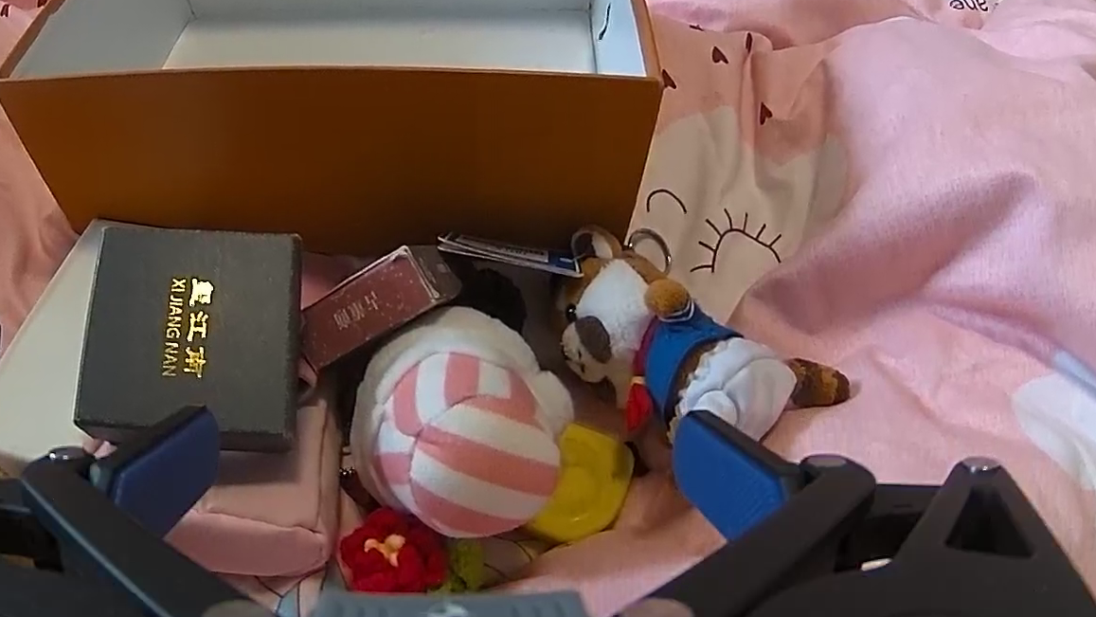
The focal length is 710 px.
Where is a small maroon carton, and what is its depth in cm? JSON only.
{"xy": [382, 304], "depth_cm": 26.0}
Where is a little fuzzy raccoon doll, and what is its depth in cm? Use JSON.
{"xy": [661, 347], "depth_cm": 25.9}
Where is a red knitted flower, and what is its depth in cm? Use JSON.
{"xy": [391, 560], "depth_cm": 21.9}
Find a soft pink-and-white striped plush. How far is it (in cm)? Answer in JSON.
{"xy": [462, 432], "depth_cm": 20.3}
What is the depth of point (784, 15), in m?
0.434
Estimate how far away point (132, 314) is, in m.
0.225
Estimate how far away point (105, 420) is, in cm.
20.6
